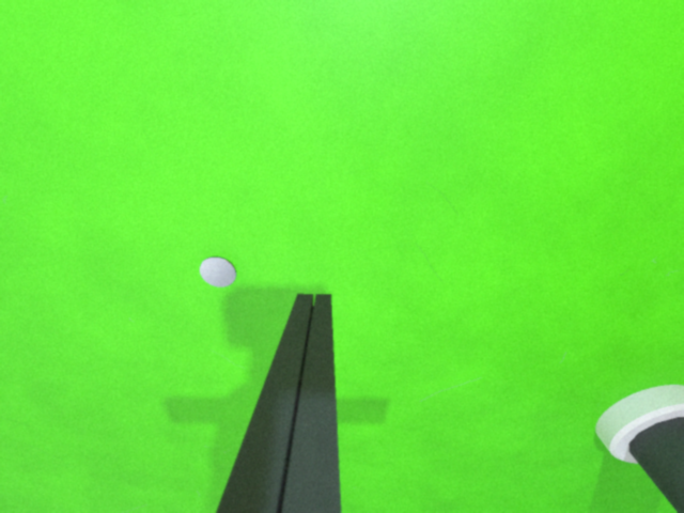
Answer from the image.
The vector from the coin at pixel 218,271 to the spot at 486,157 has a length of 0.168 m.
Straight-line distance, the spot at 146,18 to the spot at 274,293: 0.149 m.
From where the picture was taken, the spot at 11,115 is about 0.145 m away.
In camera coordinates, the coin at pixel 218,271 has a depth of 0.189 m.
The depth gap between the spot at 274,293 and the farther spot at 573,355 is 0.040 m.
The camera is separated from the spot at 235,238 by 0.181 m.
